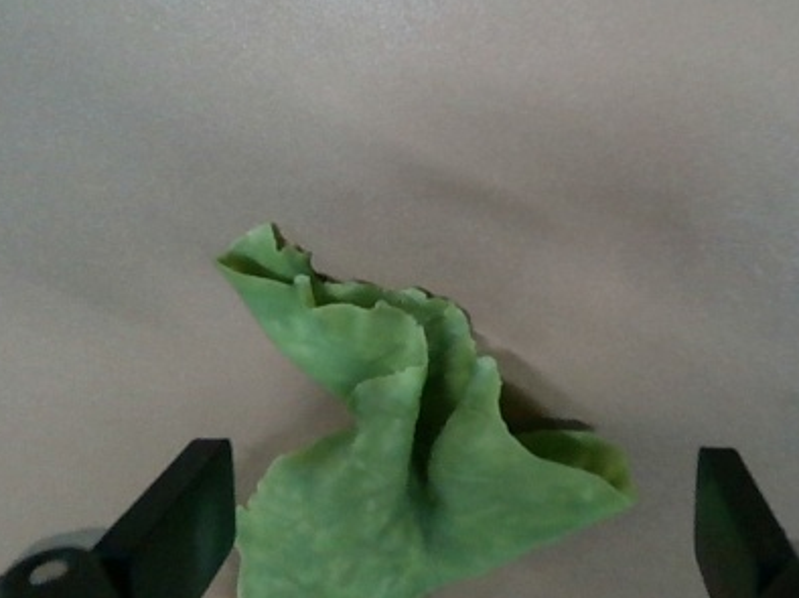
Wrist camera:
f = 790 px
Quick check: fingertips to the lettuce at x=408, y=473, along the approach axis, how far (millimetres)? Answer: 36
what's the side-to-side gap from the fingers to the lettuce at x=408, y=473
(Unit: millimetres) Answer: 17 to the left
